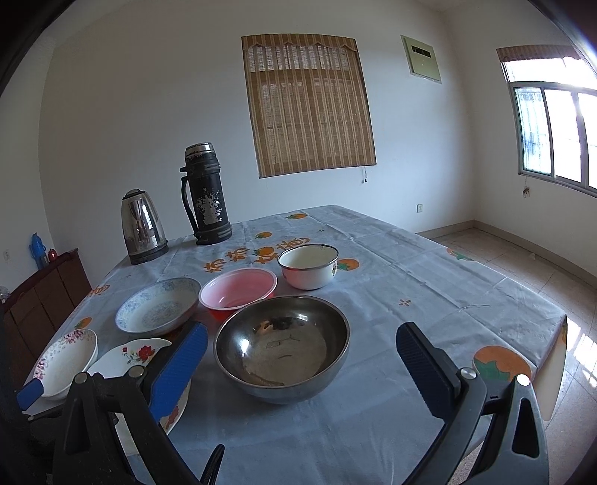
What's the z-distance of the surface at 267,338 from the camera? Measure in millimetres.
237
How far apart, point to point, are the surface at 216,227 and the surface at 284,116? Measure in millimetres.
1615
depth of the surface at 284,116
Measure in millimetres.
1801
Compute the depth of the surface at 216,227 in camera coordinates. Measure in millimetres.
707
